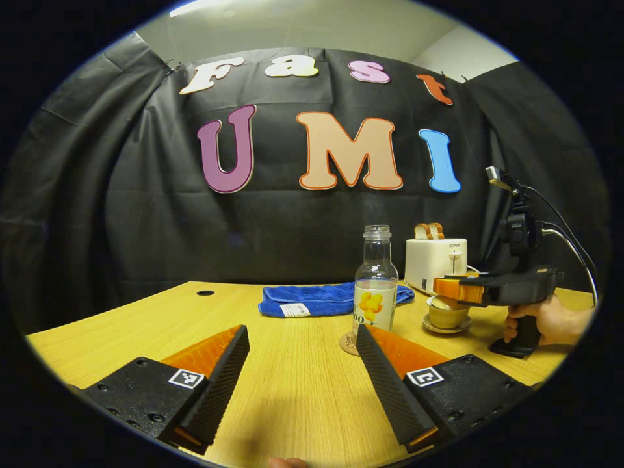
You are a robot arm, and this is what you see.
What's the camera's distance to the wooden table at 289,390 (centimeters)? about 16.8 cm
Tell me how far it is between the round coaster at 347,345 and pixel 143,249. Use centimeters. about 73.3 cm
From the camera, how far is pixel 184,346 (centimeters)? about 23.5 cm
